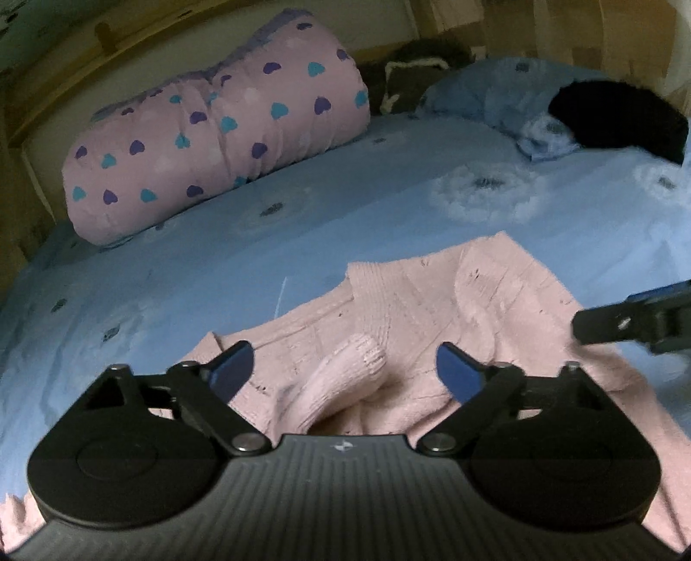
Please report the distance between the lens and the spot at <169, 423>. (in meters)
approx. 0.060m
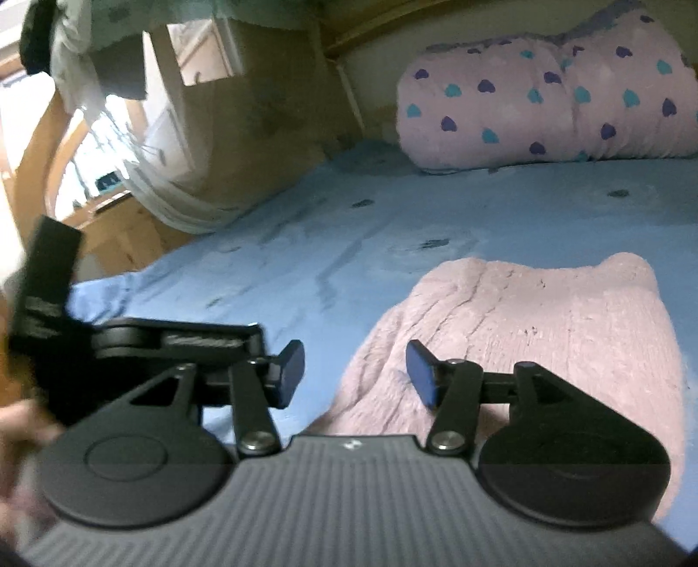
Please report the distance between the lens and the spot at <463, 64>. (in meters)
approx. 0.676m
